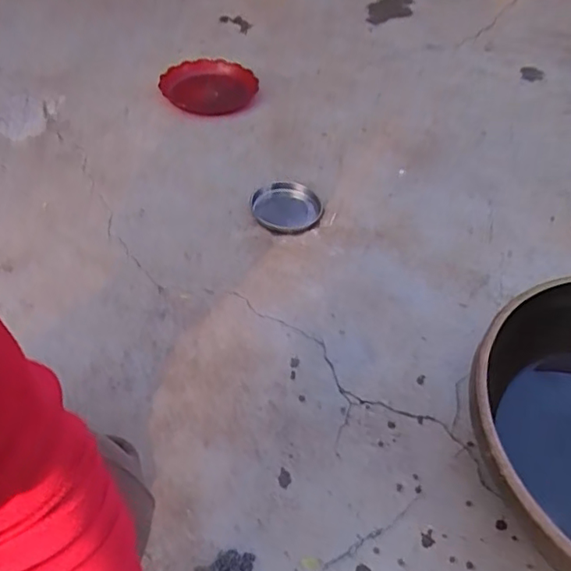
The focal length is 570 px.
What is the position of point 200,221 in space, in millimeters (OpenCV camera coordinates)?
(-163, -124, 1091)

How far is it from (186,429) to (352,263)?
1.390ft

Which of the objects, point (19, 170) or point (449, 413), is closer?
point (449, 413)

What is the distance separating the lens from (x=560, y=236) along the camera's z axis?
113.6 cm

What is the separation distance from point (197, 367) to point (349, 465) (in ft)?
0.869

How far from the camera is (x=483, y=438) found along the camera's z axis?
615 millimetres

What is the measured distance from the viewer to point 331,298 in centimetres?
95.7

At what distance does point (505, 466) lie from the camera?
1.921 ft

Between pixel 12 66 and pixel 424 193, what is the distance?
1133 mm

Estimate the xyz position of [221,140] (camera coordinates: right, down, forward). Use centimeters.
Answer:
(-14.2, -32.0, 125.2)

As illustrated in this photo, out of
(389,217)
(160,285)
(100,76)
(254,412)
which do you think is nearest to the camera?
(254,412)

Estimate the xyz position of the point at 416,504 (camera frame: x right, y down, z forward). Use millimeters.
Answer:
(169, 281, 727)

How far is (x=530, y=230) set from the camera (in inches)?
45.88

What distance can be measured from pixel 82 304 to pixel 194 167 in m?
0.422

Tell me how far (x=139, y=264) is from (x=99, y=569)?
74.1cm

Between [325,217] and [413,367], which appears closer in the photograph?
[413,367]

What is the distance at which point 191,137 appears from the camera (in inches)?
49.55

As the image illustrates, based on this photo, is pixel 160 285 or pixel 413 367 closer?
pixel 413 367

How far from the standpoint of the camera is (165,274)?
0.980m

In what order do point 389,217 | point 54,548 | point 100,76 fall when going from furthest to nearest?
point 100,76
point 389,217
point 54,548

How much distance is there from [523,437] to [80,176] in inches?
37.66

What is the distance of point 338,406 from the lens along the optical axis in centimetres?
81.8

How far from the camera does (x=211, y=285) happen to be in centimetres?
95.6
